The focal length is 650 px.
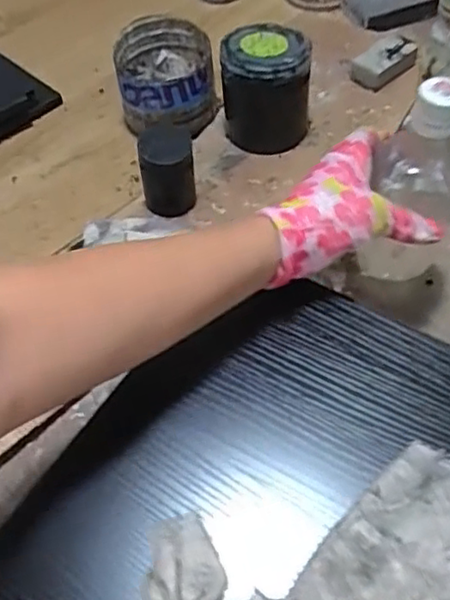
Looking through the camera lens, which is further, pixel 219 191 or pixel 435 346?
pixel 219 191

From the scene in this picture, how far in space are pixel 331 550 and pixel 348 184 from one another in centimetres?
22.9

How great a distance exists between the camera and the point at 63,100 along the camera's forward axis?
0.715 meters

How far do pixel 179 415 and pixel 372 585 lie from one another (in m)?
0.154

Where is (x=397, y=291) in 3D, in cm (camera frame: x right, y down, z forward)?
(14.6, -0.7, 55.1)

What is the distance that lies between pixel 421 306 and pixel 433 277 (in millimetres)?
28

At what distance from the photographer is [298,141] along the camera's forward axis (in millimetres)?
662

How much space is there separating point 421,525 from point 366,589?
0.057 metres

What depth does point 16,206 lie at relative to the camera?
635mm

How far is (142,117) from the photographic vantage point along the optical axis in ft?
2.159

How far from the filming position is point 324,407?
41.7cm

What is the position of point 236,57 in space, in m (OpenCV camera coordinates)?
(0.011, -0.214, 0.586)

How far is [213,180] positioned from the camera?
24.96 inches

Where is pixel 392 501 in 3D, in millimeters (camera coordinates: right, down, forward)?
(96, 115, 367)

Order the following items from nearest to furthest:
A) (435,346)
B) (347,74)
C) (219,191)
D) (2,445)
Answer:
(435,346) < (2,445) < (219,191) < (347,74)

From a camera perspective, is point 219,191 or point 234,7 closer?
point 219,191

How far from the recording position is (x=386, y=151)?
1.494 ft

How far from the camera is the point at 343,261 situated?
1.854ft

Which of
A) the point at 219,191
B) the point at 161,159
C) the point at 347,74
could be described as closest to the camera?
the point at 161,159

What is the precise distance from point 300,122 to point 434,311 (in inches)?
9.41

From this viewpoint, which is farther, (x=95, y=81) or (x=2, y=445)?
(x=95, y=81)

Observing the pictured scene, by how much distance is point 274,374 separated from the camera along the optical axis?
1.394ft

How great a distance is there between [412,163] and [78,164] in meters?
0.364
